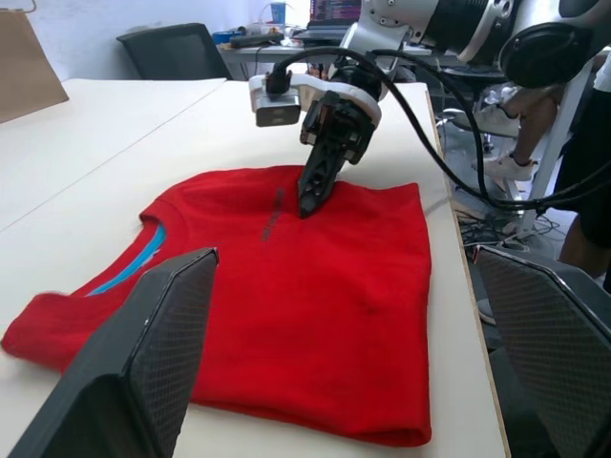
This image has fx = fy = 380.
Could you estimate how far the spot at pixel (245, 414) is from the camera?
That's 17 cm.

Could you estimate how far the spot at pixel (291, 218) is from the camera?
That's 30 cm.

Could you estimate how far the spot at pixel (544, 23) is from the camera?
That's 27 cm.

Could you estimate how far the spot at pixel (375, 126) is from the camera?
That's 32 cm.

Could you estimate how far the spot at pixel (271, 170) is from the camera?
That's 35 cm.

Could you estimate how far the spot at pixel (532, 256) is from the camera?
That's 8 cm.

